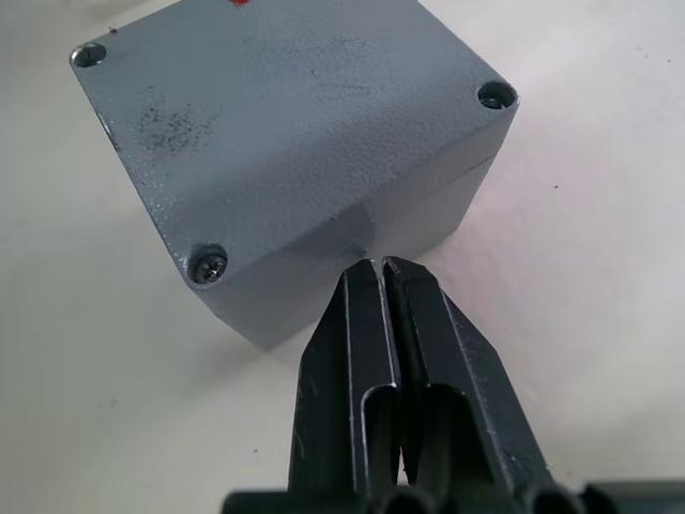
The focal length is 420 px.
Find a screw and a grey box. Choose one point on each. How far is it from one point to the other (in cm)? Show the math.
Screw: pixel (210, 267), depth ≈ 7.3 cm
Grey box: pixel (295, 138), depth ≈ 8.1 cm
Difference across the image ≈ 2.8 cm
Depth difference = 8.1 - 7.3 = 0.8 cm
Distance = √(difference across the image² + depth difference²) = √(2.8² + 0.8²) = 2.9 cm
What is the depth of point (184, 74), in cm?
9.0
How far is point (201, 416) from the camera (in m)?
0.114
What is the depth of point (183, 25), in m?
0.096
